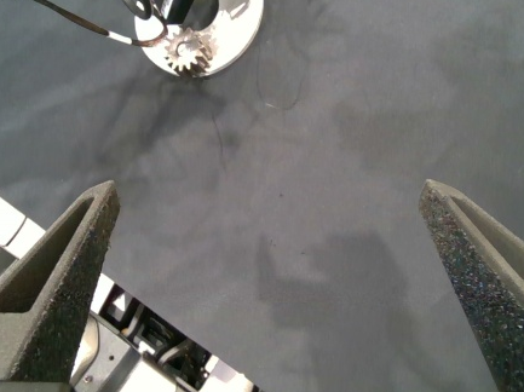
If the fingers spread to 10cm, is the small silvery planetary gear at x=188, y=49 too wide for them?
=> Nope
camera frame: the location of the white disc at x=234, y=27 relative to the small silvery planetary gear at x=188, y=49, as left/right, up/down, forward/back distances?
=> 4.5cm to the right / 2.3cm up / 0.3cm forward
